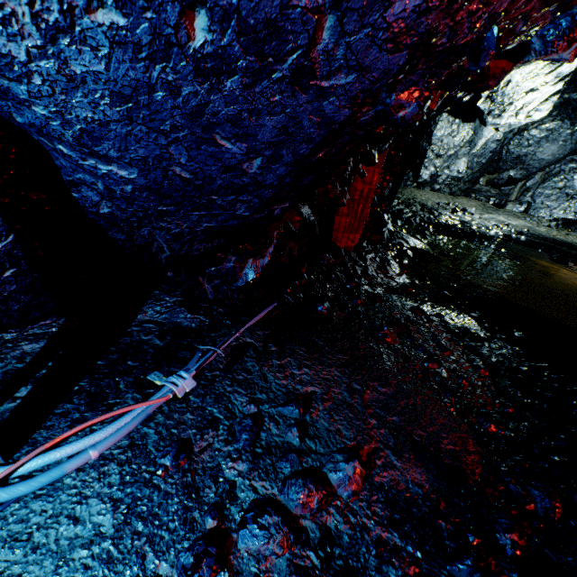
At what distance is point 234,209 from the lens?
2.05 metres

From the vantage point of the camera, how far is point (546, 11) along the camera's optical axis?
0.99 m

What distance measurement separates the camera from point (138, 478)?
6.18ft

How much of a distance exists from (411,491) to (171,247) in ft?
9.04

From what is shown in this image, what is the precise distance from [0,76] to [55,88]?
14cm

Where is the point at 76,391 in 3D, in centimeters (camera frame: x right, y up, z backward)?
(-171, -83, -233)

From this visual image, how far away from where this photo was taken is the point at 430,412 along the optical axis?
2750mm

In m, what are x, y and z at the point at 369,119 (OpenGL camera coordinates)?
(0.37, 0.77, -1.32)

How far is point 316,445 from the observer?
229 centimetres

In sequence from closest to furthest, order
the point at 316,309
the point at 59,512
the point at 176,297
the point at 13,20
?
1. the point at 13,20
2. the point at 59,512
3. the point at 176,297
4. the point at 316,309

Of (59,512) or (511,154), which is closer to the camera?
(59,512)

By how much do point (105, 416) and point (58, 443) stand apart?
30 centimetres

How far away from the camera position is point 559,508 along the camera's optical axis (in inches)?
83.3

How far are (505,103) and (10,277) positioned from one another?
10.5 meters

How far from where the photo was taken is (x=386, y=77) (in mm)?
1036

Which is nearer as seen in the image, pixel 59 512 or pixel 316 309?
pixel 59 512

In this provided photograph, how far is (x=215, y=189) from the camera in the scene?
1.79m

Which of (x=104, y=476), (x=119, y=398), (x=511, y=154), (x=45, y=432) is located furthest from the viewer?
(x=511, y=154)

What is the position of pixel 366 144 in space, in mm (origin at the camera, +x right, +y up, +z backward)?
(885, 1633, -3275)

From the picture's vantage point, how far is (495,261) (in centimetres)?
740

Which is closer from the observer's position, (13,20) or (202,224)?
(13,20)

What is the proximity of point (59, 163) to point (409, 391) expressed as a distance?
10.9ft

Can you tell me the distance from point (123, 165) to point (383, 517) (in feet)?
8.83
